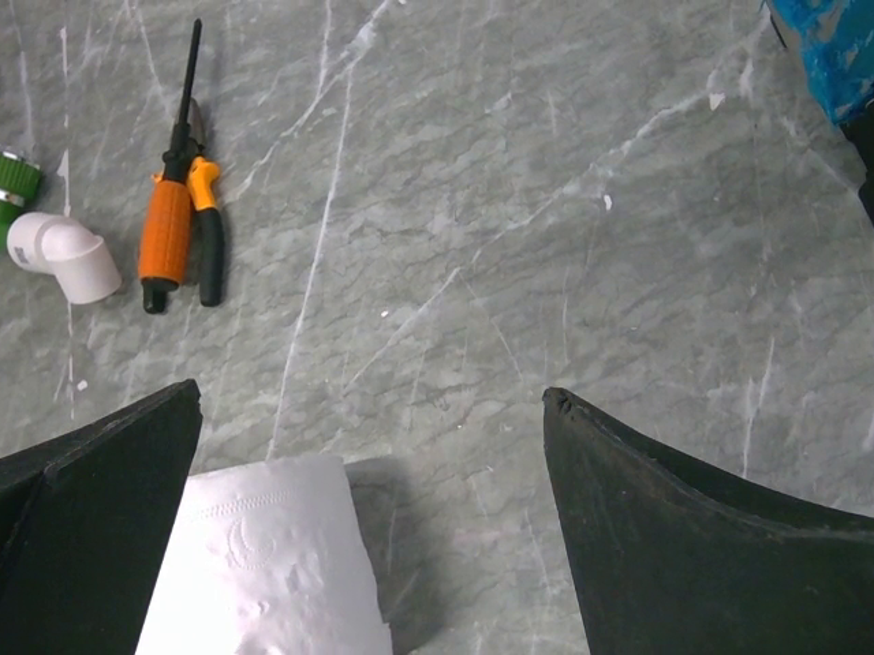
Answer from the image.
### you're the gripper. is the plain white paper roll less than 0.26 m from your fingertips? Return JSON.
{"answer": true}

